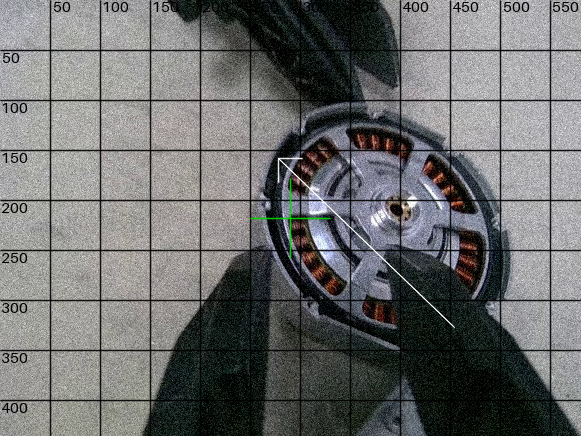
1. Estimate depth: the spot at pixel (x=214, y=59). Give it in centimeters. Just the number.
17.0
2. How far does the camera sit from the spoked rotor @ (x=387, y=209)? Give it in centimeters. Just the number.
12.0
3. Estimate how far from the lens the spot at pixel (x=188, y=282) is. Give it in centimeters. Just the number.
12.5
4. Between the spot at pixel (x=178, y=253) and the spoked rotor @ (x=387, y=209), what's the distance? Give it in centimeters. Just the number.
7.5
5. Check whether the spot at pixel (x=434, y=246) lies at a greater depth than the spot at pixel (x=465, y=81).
No.
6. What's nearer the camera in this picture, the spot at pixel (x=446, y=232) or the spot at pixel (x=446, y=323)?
spot at pixel (x=446, y=323)
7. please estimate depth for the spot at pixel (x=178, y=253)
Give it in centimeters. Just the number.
12.9
